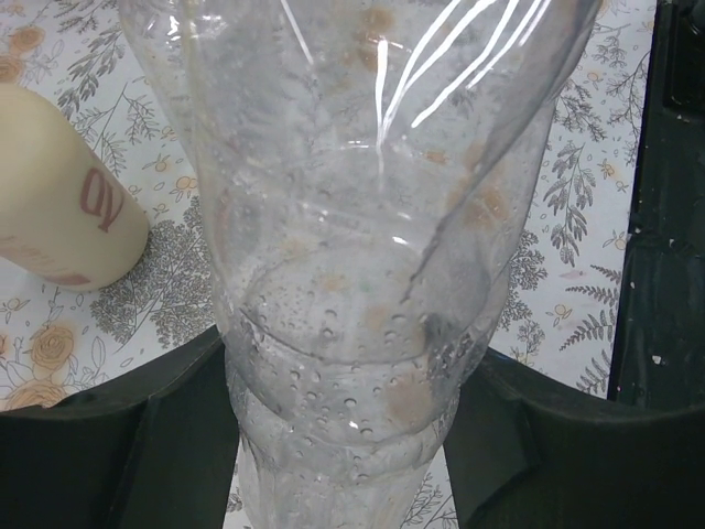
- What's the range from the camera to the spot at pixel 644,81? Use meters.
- 0.371 m
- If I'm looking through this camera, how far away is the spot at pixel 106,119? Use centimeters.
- 34.4 cm
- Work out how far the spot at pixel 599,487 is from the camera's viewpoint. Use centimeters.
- 5.4 cm
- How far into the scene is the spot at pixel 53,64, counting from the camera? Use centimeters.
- 36.4 cm
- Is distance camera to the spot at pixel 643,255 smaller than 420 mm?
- yes
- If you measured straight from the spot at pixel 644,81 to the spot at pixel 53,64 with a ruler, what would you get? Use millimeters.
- 509 mm
